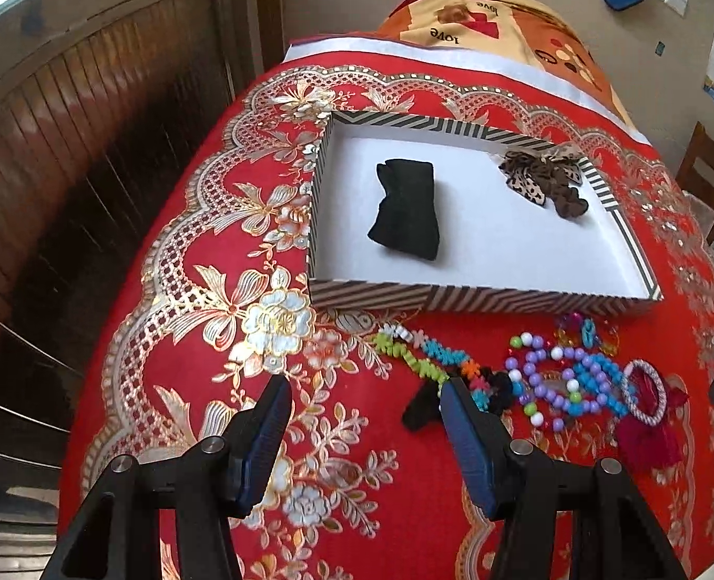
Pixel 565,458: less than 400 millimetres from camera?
Yes.
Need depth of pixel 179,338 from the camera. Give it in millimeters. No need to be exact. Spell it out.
Two hundred eleven millimetres.
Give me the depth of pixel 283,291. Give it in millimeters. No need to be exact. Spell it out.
Two hundred thirty-four millimetres.
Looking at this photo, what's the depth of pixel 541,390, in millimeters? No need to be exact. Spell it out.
One hundred ninety-two millimetres.
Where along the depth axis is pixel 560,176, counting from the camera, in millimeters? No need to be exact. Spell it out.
Three hundred five millimetres.
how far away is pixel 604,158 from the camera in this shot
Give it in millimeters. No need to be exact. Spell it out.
Three hundred eighty-three millimetres.
